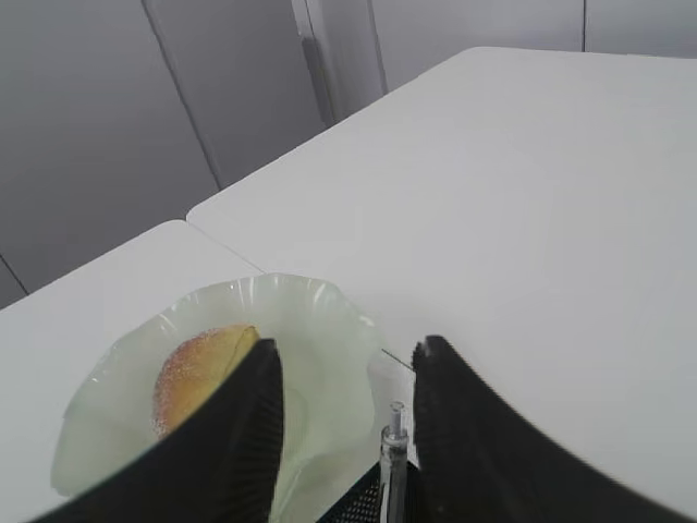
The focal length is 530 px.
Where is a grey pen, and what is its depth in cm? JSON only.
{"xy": [395, 438], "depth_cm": 22.3}
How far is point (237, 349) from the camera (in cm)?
39.3
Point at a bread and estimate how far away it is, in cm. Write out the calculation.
Location: (204, 360)
Endpoints: (154, 411), (240, 325)
Apparent size = sqrt((240 - 154)^2 + (411 - 325)^2) = 122 px
True size: about 8.7 cm
Depth = focal length * true size / apparent size = 530 * 8.7 / 122 = 37.8 cm
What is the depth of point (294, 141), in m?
1.348
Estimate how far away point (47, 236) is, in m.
1.047
